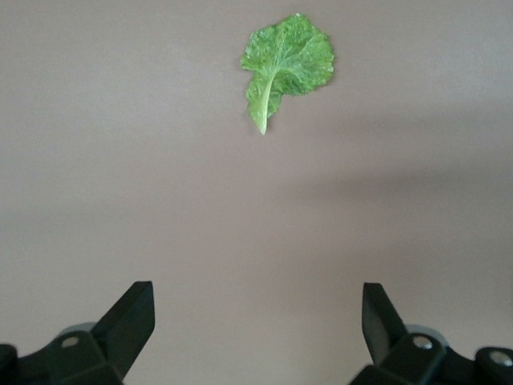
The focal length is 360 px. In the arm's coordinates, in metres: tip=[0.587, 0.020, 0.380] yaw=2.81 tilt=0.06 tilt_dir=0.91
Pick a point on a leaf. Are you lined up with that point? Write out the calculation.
Leaf: pixel (289, 54)
Spot straight below the gripper: (278, 173)
Error right in the picture: about 0.019 m
Error up in the picture: about 0.175 m
Picture right, in the arm's axes = (cos(yaw), sin(yaw)) = (cos(2.81), sin(2.81)) = (-0.946, 0.326)
Picture up, in the arm's axes = (-sin(yaw), cos(yaw)) = (-0.326, -0.946)
Move = error right * picture right + error up * picture up = 0.019 * (-0.946, 0.326) + 0.175 * (-0.326, -0.946) = (-0.075, -0.159) m
New position = tip + move = (0.587, 0.020) + (-0.075, -0.159) = (0.512, -0.139) m
Length of the move = sqrt((-0.075)^2 + (-0.159)^2) = 0.176 m
Lined up (within 0.02 m)? 0.176 >= 0.02, so no
